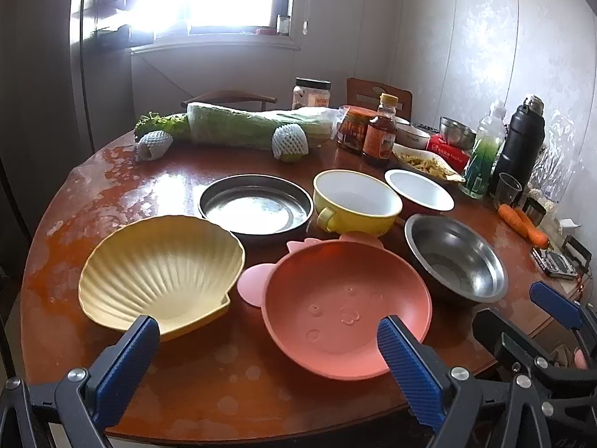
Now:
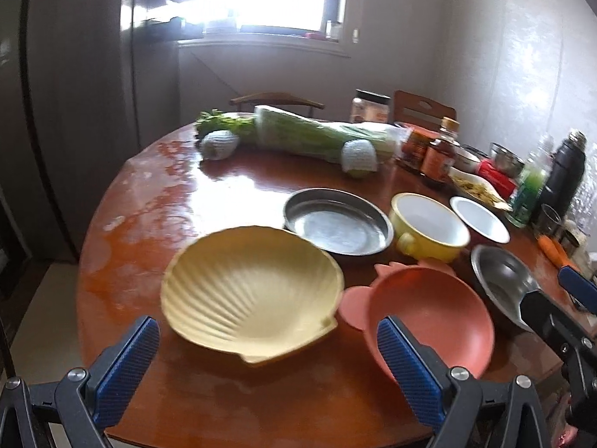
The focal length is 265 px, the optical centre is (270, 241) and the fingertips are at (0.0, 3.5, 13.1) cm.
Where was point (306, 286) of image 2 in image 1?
[213, 268]
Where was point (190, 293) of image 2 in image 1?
[106, 282]
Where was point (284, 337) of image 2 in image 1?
[185, 318]
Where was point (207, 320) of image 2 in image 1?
[119, 306]
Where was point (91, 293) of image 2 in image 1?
[31, 291]
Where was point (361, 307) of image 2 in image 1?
[260, 284]
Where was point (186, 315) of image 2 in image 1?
[101, 302]
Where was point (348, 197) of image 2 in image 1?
[273, 181]
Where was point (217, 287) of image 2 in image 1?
[131, 275]
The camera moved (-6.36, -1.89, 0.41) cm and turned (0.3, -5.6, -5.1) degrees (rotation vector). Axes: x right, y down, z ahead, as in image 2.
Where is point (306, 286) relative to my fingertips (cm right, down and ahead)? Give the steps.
Same point in image 1: (213, 268)
Lens distortion: small
Without the rotation = (213, 268) rotated by (-0.3, 5.6, 5.1) degrees = (237, 265)
Parallax in x = 237 − 306 = -69 px
Pixels from centre = 237 − 270 = -33 px
Depth = (focal length × move right − pixels from centre × move ahead) / parallax = (265 × (-6.36) − (-33) × 0.41) / (-69) = (-1685.4 − (-13.53)) / (-69) = -1671.87 / (-69) = 24.2 cm
Right of the camera ≈ 3.3 cm
Down from the camera ≈ 4.3 cm
From the fingertips = (right, down, depth) − fingertips = (3.3, 4.3, 24.2) − (0.0, 3.5, 13.1) = (3.3, 0.8, 11.1) cm
Would the fingertips close on that exact spot? no
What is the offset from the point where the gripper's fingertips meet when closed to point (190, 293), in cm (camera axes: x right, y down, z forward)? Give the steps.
Same point in image 1: (106, 282)
Lens distortion: too large to triangulate
Depth by eye ≈ 21.9 cm
Right of the camera ≈ -6.9 cm
Down from the camera ≈ 4.5 cm
From the fingertips = (right, down, depth) − fingertips = (-6.9, 4.5, 21.9) − (0.0, 3.5, 13.1) = (-6.9, 1.0, 8.8) cm
Would the fingertips close on that exact spot? no
